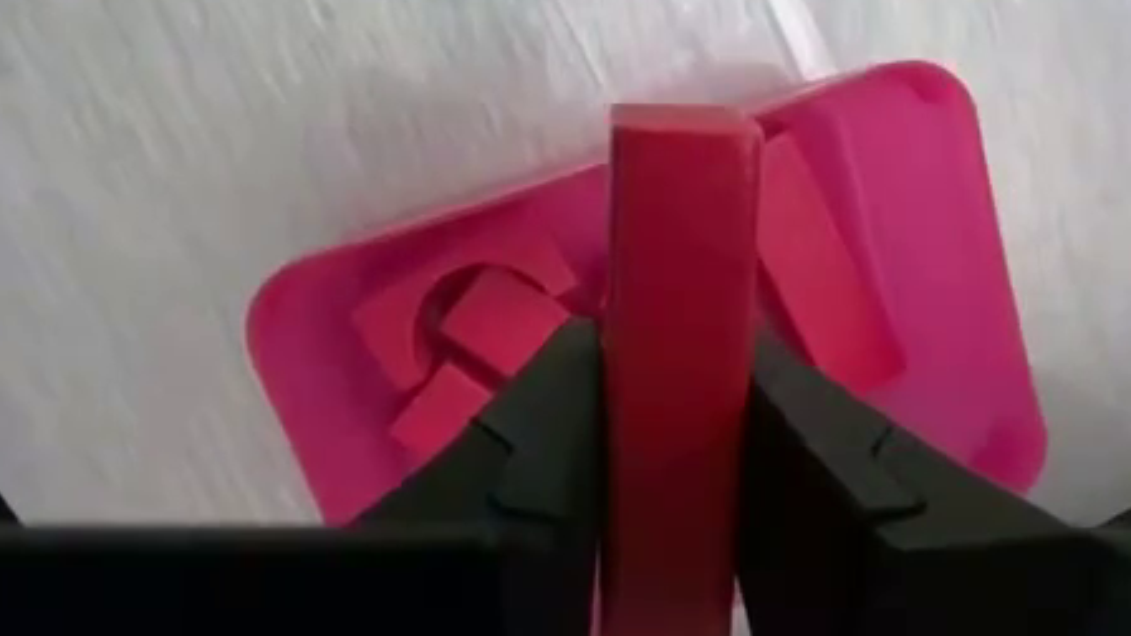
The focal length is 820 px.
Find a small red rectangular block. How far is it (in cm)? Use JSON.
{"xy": [450, 400], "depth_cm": 22.7}
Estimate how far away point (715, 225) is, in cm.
7.6
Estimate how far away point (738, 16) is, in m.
0.26
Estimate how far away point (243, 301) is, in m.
0.27
